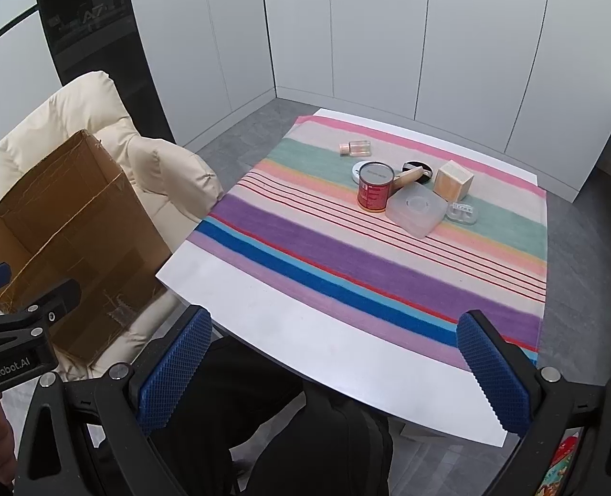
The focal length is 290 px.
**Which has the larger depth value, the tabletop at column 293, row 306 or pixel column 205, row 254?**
pixel column 205, row 254

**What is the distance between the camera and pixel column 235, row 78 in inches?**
about 52.6 in

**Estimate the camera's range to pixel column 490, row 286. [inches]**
about 13.9 in

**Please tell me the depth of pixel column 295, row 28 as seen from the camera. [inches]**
about 47.7 in

